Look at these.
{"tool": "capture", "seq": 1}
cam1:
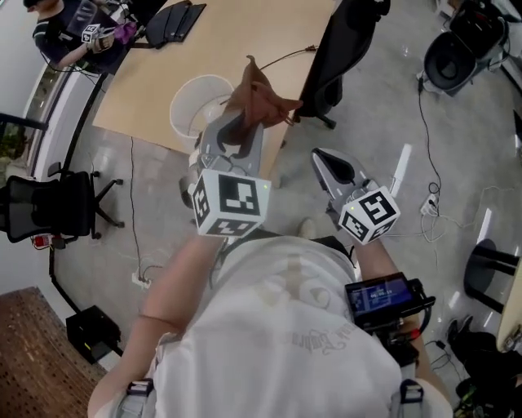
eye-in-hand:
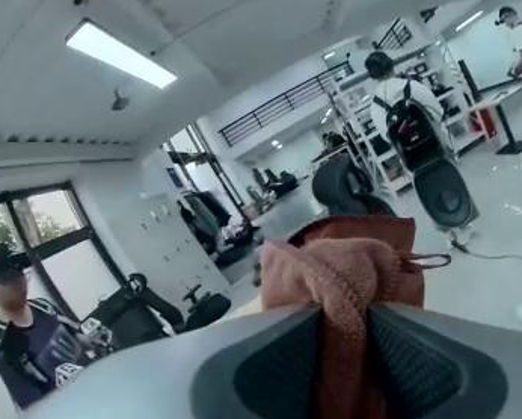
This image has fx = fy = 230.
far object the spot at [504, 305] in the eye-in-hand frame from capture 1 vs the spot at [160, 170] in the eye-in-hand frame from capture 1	spot at [160, 170] in the eye-in-hand frame from capture 1
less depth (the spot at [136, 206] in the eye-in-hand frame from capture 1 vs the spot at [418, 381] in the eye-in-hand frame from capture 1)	spot at [418, 381] in the eye-in-hand frame from capture 1
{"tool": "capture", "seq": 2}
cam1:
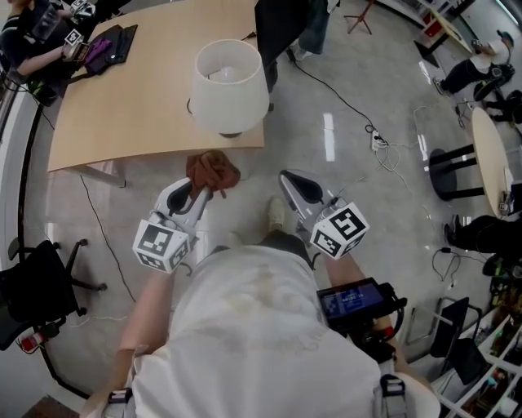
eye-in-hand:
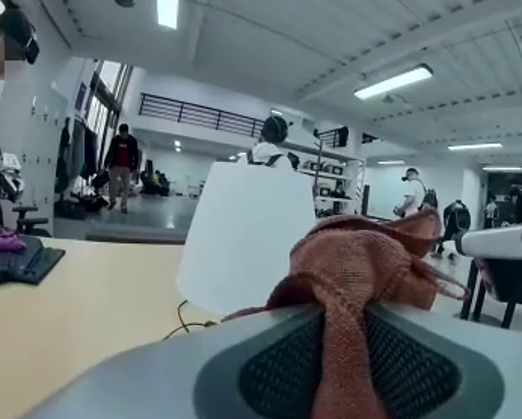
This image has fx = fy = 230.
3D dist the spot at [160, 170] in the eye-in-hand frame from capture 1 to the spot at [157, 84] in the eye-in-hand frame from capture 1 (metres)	2.68
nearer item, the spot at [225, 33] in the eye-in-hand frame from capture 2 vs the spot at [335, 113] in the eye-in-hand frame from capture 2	spot at [225, 33] in the eye-in-hand frame from capture 2
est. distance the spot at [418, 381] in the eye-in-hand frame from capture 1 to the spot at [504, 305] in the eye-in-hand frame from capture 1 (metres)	1.46
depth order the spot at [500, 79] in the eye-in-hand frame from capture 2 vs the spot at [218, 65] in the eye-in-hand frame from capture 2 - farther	spot at [218, 65] in the eye-in-hand frame from capture 2
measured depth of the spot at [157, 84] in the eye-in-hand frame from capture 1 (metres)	2.03
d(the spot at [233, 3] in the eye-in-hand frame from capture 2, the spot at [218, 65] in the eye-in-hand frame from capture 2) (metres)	1.55
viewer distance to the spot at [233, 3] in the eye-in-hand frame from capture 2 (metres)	1.96
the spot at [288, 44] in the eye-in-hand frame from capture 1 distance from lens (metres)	3.09
